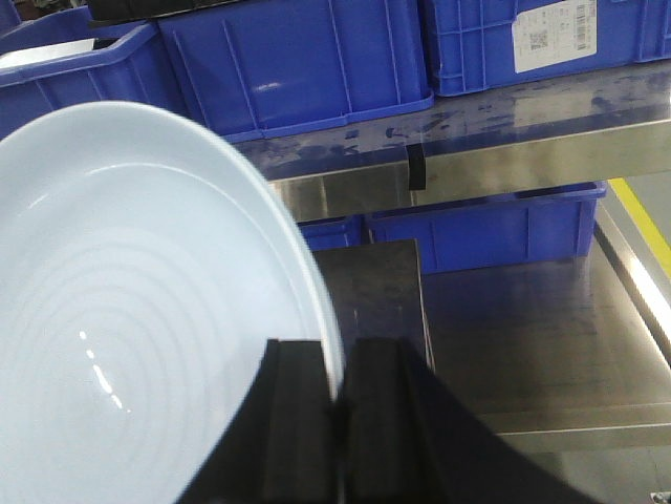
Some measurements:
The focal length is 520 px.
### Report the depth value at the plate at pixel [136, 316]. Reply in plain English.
It's roughly 16.1 cm from the lens.

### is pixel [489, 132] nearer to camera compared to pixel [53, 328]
No

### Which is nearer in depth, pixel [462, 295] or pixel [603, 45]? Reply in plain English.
Looks like pixel [603, 45].

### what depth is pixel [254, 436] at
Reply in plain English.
Around 8.6 cm.

